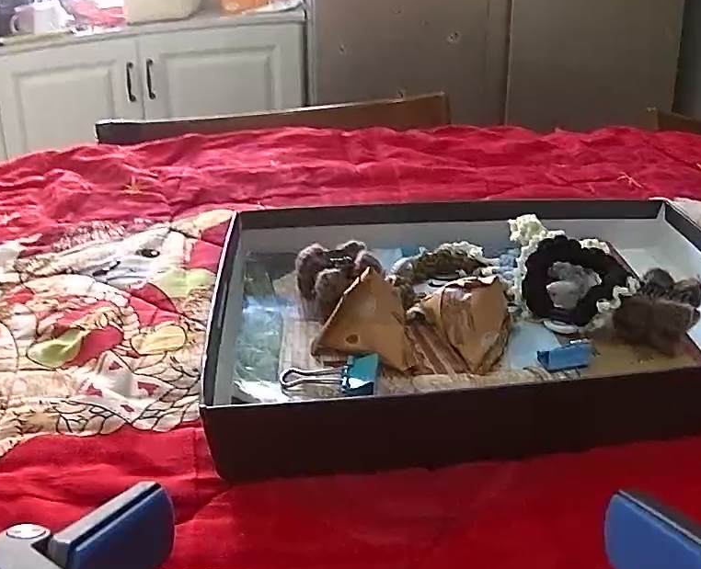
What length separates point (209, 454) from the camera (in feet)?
1.001

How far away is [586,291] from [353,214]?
16.5 centimetres

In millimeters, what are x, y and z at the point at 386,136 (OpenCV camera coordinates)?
(37, -155, 706)

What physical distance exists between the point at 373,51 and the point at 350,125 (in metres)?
0.689

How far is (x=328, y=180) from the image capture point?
60.5 centimetres

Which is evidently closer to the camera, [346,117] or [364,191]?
[364,191]

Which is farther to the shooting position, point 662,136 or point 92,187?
point 662,136

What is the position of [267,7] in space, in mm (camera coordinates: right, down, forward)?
(-242, -784, 1822)

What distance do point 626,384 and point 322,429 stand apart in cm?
13.3

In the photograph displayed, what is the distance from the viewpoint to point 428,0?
56.07 inches

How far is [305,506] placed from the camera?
27.4 cm

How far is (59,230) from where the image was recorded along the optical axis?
0.528 meters

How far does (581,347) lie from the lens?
1.129 feet

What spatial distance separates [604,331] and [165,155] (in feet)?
1.572

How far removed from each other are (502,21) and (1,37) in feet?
4.586

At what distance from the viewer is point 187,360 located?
0.369 meters

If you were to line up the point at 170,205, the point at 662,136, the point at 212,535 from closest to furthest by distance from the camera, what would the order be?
the point at 212,535, the point at 170,205, the point at 662,136

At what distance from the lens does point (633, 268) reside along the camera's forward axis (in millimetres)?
452

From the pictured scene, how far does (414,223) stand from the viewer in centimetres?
46.7

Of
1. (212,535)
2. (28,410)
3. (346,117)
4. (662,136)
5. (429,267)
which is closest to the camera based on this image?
(212,535)

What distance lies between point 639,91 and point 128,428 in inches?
62.42

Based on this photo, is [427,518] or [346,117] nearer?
[427,518]

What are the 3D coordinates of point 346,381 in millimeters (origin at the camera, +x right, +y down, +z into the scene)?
(-2, 46, 326)
